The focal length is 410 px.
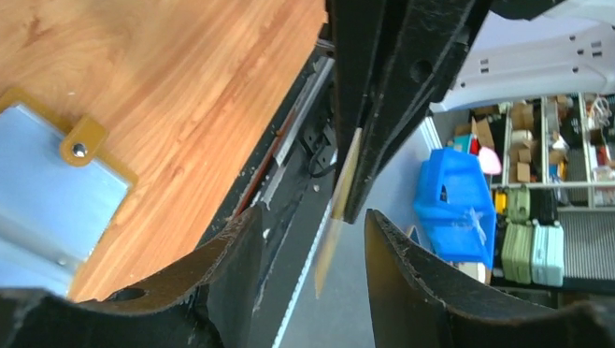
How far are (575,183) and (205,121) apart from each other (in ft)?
14.804

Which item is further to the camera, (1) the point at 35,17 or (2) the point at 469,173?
(2) the point at 469,173

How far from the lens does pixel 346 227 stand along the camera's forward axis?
595 millimetres

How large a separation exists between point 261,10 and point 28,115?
284 mm

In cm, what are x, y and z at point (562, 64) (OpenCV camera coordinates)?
(26.2, -11.3, 40.4)

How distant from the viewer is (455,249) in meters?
0.872

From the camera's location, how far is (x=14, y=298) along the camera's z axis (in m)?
0.034

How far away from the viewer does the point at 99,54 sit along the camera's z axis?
30.4 centimetres

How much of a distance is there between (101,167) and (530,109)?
16.905 ft

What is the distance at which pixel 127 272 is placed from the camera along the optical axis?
31.4 centimetres

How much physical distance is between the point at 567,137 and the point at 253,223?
16.295ft

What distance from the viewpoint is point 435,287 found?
7.8 cm

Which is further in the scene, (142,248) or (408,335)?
(142,248)

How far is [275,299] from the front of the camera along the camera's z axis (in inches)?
17.74

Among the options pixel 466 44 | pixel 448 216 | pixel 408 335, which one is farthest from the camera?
pixel 448 216

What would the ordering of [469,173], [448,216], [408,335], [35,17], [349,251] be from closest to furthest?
[408,335], [35,17], [349,251], [448,216], [469,173]

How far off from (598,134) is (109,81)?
16.637 ft

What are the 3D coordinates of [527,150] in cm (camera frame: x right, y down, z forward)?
(236.5, -25.6, 426.1)

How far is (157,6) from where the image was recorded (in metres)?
0.348

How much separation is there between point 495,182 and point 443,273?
469.4 cm

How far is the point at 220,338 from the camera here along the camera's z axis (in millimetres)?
77

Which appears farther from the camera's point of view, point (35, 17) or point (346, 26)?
point (35, 17)

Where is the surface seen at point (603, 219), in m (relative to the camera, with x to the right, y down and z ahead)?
(3.018, 0.463, 4.021)
